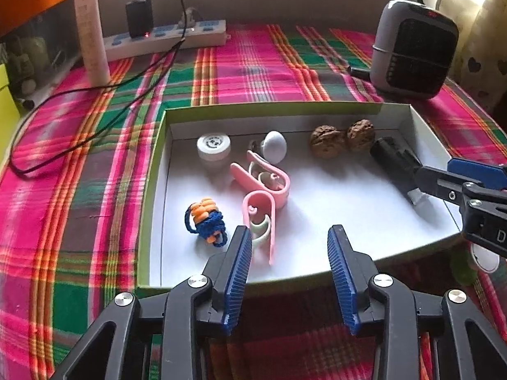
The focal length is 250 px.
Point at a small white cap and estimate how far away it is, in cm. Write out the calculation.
Pixel: (212, 145)
Opposite edges: (196, 147), (230, 147)
Size in pixels = 230 - 196 = 34 px
Actual size: about 2.6 cm
Distance = focal length * actual size / size in pixels = 250 * 2.6 / 34 = 19.1 cm
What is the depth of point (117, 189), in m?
0.172
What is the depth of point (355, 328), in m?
0.065
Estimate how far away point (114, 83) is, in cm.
27.5
